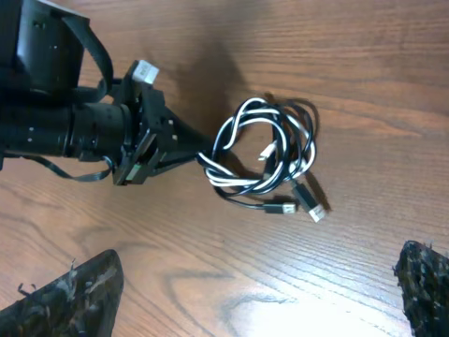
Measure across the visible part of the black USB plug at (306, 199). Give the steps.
True size ≈ 4.9 cm
Opposite edges: (291, 182), (322, 217)
Size in pixels = sqrt((322 - 291)^2 + (217 - 182)^2) = 47 px
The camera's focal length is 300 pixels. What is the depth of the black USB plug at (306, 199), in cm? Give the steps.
Distance from the camera = focal length * true size / size in pixels = 300 * 4.9 / 47 = 31.3 cm
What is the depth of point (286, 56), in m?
0.352
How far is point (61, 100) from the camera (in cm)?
24.1
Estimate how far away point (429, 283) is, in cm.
8.3
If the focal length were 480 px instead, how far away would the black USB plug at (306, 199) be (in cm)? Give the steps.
Distance from the camera = focal length * true size / size in pixels = 480 * 4.9 / 47 = 50.0 cm
